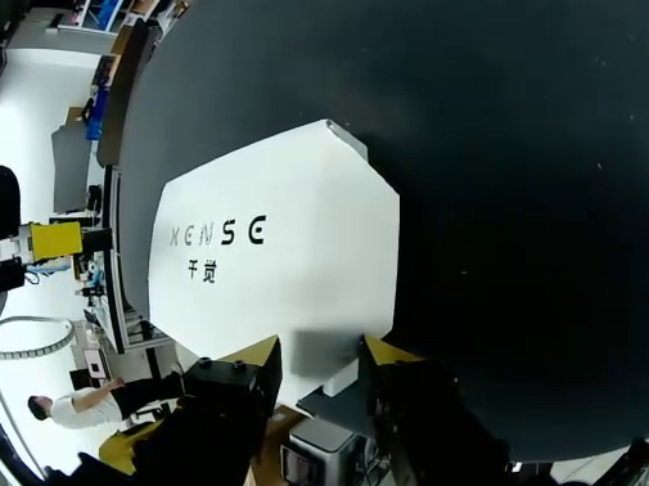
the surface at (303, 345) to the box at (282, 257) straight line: 41 mm
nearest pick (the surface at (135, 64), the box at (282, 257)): the box at (282, 257)
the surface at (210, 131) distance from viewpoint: 263 mm
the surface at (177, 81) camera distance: 347 mm
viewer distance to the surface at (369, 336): 103 mm
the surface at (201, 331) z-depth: 158 mm
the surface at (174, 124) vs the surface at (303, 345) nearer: the surface at (303, 345)
